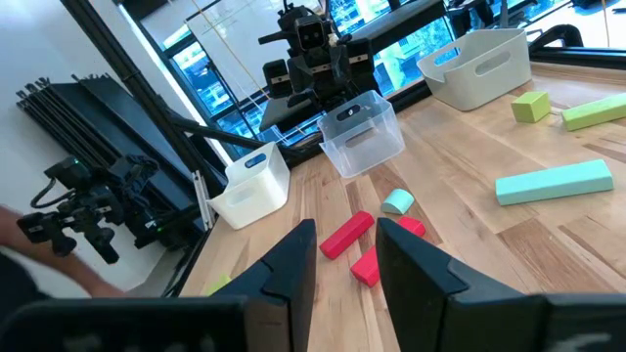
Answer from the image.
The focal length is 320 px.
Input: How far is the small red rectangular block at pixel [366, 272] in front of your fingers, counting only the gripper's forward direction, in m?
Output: 0.171 metres
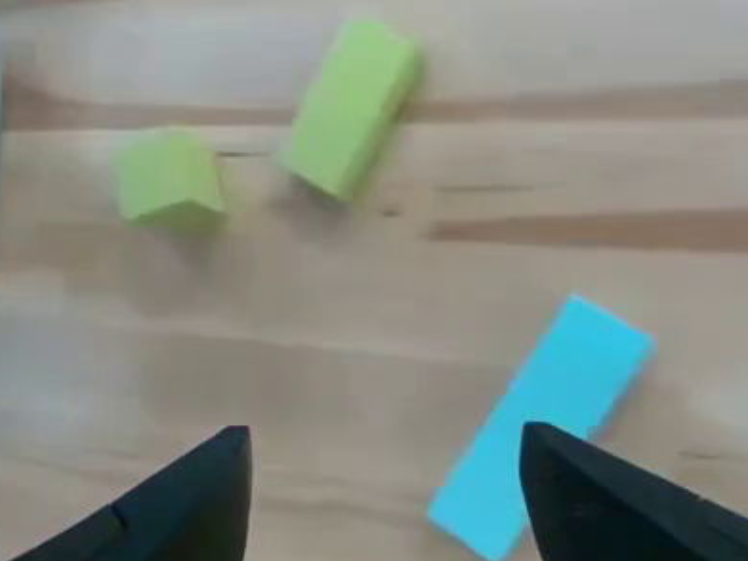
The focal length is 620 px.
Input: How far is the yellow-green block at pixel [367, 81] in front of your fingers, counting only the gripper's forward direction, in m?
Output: 0.144 metres
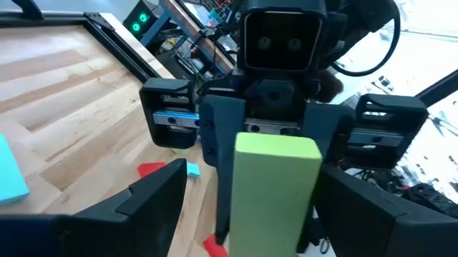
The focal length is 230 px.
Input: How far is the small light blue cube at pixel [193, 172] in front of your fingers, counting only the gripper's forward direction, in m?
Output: 0.379 metres
